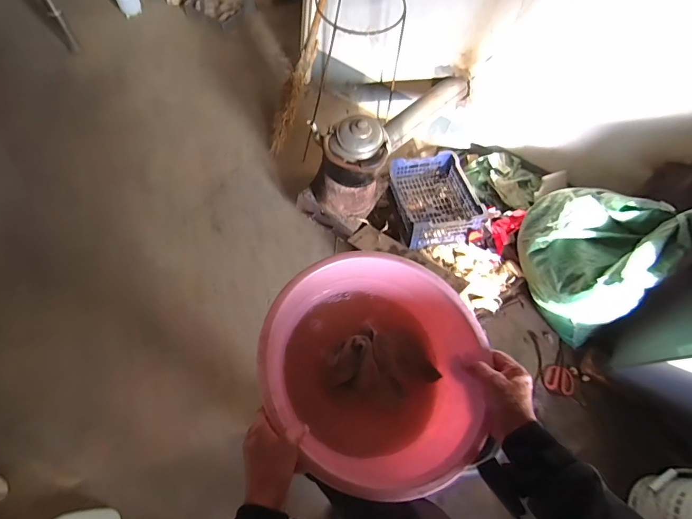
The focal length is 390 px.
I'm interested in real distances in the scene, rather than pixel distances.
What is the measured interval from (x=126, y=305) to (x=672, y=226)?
1.795m

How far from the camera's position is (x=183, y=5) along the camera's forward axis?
2.006 m

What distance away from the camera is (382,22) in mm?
1493

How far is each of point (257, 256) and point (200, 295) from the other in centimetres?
27.4

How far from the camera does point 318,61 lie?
177.2cm

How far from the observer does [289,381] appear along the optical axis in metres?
0.672

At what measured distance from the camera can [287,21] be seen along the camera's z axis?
2.085 meters

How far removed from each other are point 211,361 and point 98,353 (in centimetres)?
43.1

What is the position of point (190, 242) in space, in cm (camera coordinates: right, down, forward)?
(-63.8, -6.8, 152.1)

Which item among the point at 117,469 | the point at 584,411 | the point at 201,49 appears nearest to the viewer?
the point at 117,469

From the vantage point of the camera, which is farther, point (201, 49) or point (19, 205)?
point (201, 49)

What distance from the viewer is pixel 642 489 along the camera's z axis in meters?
1.321

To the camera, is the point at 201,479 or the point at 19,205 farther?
the point at 19,205

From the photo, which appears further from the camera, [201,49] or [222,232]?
[201,49]

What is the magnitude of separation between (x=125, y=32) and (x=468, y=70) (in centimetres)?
168.2

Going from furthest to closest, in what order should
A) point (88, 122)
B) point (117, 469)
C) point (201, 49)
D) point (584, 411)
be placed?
point (201, 49) → point (88, 122) → point (584, 411) → point (117, 469)

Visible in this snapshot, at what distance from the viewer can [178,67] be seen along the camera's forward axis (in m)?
1.822

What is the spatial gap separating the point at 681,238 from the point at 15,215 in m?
2.394

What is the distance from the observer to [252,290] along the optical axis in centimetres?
150.8

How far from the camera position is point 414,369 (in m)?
0.720

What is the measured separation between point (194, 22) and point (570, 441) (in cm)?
247.5

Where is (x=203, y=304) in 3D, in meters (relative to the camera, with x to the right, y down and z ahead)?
(-0.554, 0.174, 1.442)

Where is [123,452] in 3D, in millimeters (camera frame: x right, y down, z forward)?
(-760, 658, 1243)
